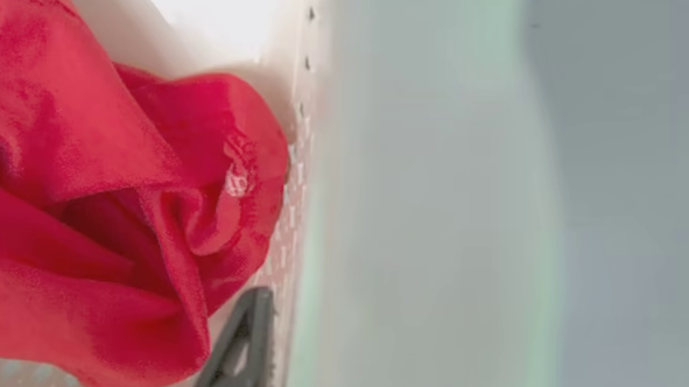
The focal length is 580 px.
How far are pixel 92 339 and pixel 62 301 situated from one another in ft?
0.048

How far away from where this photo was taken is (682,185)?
0.303 m

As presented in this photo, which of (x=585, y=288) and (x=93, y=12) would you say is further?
(x=585, y=288)

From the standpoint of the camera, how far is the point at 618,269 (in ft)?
0.998

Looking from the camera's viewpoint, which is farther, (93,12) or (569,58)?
(569,58)

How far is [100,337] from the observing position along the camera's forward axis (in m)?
0.166

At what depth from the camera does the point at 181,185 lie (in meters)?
0.182

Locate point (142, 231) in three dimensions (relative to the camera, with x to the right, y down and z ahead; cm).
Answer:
(-6.7, 1.2, 18.7)

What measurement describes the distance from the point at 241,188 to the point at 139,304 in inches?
1.95

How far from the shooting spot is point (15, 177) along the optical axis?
17.2 centimetres

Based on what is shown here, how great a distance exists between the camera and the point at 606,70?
0.287 metres

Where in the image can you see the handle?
[427, 208]

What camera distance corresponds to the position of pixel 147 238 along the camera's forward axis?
18.7 cm

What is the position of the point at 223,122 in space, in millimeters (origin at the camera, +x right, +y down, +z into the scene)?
(-40, -23, 188)

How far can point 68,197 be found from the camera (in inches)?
6.92

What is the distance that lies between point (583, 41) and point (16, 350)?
10.45 inches
